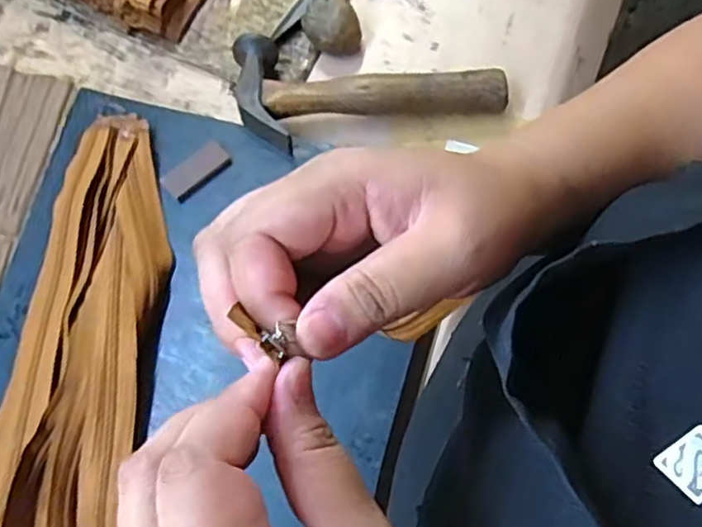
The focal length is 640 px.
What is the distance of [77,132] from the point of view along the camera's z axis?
0.515 metres

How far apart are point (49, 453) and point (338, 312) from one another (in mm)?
297

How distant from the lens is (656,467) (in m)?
0.199

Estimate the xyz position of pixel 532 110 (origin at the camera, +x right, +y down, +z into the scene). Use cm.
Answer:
(14.7, -11.8, 52.6)

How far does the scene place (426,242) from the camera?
0.209 meters

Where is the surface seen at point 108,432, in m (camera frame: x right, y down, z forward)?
(-0.154, 0.112, 0.416)

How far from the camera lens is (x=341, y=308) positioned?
8.05 inches

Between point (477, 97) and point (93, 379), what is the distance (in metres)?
0.336

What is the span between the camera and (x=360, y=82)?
1.640ft

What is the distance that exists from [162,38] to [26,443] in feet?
1.076

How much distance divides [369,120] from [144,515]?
0.389 m

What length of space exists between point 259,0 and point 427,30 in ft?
0.449

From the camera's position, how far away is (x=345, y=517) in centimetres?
17.8

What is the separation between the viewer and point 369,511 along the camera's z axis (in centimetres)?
18.3

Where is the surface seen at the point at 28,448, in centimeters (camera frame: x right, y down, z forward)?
(-20.1, 12.0, 41.0)

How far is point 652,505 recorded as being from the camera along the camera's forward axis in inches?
7.66

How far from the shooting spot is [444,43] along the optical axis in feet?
1.789

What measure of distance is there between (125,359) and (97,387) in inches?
0.99

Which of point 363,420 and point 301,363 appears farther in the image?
point 363,420
